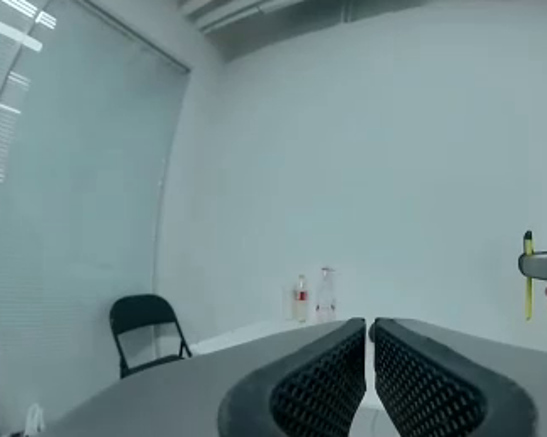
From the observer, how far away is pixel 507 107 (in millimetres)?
810

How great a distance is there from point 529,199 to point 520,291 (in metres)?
0.423

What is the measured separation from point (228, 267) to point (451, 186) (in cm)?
142.4

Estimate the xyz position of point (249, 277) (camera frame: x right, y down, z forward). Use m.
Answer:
(-0.157, 0.362, 1.630)

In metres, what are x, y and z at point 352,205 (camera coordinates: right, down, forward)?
(0.398, -0.068, 1.273)

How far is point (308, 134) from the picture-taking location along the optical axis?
4.924ft

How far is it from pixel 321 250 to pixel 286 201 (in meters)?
0.371

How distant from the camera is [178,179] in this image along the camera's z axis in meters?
1.926

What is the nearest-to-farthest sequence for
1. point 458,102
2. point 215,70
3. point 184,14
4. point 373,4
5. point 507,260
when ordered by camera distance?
point 507,260
point 458,102
point 373,4
point 184,14
point 215,70

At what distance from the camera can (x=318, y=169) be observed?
1.425 meters

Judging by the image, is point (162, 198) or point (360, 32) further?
point (162, 198)

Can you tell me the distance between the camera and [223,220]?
5.980 ft

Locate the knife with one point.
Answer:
[529,294]

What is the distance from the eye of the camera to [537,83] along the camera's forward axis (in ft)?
2.304

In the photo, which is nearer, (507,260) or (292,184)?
(507,260)

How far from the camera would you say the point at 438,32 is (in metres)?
1.059

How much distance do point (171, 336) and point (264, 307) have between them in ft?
2.584

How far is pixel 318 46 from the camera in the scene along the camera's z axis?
62.02 inches
